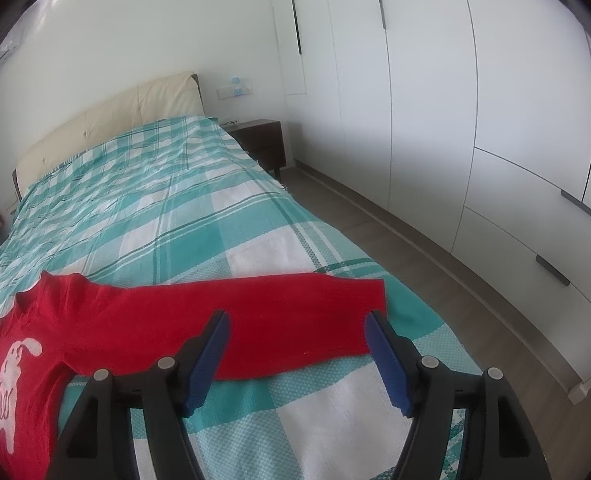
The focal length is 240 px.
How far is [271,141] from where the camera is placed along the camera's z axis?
4.914ft

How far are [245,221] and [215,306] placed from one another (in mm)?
128

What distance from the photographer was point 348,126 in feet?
3.75

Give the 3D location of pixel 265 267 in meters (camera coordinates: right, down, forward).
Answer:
(-0.030, 0.027, 0.241)

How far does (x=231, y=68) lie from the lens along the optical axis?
55.22 inches

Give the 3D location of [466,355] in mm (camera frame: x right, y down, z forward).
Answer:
(142, 94, 147)

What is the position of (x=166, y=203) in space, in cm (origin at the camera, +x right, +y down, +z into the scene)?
(-25.6, -7.5, 43.2)

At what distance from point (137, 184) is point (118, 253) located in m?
0.44

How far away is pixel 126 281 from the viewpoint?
0.27 m

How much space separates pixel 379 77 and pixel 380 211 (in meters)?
0.65

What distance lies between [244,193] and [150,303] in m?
0.22

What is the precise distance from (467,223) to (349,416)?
833mm

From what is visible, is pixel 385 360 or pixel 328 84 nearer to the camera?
pixel 385 360

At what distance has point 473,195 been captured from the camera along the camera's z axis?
638mm

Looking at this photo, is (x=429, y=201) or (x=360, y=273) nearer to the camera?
(x=360, y=273)

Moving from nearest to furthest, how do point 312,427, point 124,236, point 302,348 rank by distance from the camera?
point 312,427, point 302,348, point 124,236

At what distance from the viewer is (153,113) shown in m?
1.19

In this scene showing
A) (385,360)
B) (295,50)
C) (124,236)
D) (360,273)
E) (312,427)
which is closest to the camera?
(385,360)

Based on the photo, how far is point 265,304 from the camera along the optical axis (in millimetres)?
205

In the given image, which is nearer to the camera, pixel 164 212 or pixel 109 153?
pixel 164 212

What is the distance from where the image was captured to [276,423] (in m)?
0.13

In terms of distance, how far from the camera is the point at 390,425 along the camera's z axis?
0.11 m

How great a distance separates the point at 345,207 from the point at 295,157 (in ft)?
2.59
